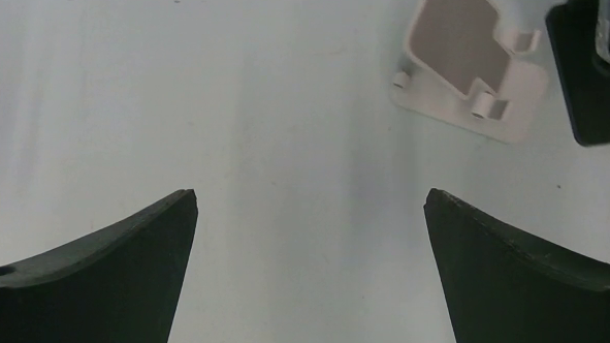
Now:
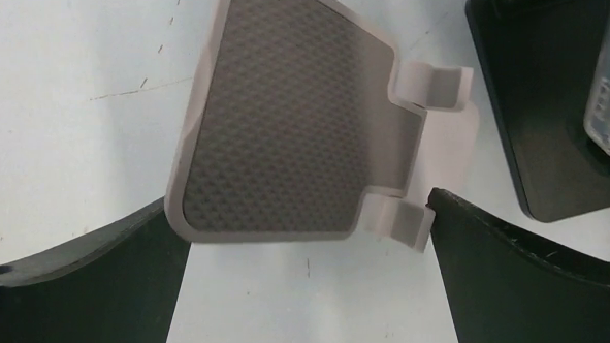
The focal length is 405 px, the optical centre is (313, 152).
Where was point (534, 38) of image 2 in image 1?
[588, 35]
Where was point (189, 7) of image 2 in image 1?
[374, 10]
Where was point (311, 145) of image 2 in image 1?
[455, 42]
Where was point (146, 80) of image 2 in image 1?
[343, 47]
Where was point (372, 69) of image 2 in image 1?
[485, 19]
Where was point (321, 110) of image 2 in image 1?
[461, 28]
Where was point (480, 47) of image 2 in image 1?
[552, 39]
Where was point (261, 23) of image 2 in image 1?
out of view
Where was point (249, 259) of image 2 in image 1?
[390, 154]
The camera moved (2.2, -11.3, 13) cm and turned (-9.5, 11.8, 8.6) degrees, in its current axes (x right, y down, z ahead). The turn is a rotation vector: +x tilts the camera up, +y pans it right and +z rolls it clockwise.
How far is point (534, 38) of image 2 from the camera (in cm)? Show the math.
In image 1: (588, 35)
Lens distortion: small
Corrected for the turn = (588, 35) rotated by (9.5, -11.8, -8.6) degrees = (470, -58)
Parallax in y = -58 - 38 = -96 px
Pixels from centre = -58 - 152 = -210 px
Depth = (focal length · move down - pixels from centre · move ahead) / parallax = (405 · (-11.3) - (-210) · 13) / (-96) = (-4576.5 - (-2730)) / (-96) = -1846.5 / (-96) = 19.2 cm
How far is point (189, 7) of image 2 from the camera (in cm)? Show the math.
In image 1: (374, 10)
Lens distortion: small
Corrected for the turn = (374, 10) rotated by (9.5, -11.8, -8.6) degrees = (263, -72)
Parallax in y = -72 - 7 = -79 px
Pixels from centre = -72 - 152 = -224 px
Depth = (focal length · move down - pixels from centre · move ahead) / parallax = (405 · (-11.3) - (-224) · 13) / (-79) = (-4576.5 - (-2912)) / (-79) = -1664.5 / (-79) = 21.1 cm
